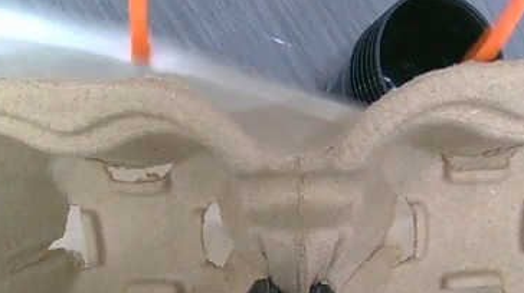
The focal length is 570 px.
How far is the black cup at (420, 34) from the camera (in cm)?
34.1
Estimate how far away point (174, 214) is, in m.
0.171
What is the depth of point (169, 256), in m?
0.178
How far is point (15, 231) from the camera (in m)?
0.161
